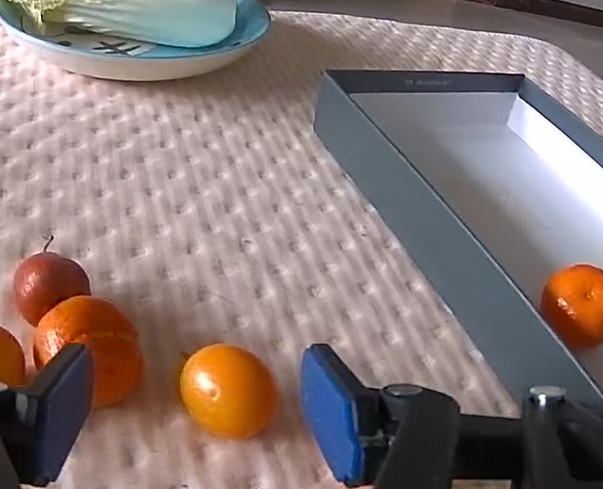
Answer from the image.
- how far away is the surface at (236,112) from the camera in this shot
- Roughly 40.7 cm.
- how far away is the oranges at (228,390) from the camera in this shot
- Roughly 21.0 cm.
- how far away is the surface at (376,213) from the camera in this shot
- Roughly 35.1 cm.
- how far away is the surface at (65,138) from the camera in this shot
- Roughly 34.5 cm.
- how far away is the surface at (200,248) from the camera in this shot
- Roughly 29.9 cm.
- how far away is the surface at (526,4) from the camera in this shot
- Roughly 266.8 cm.
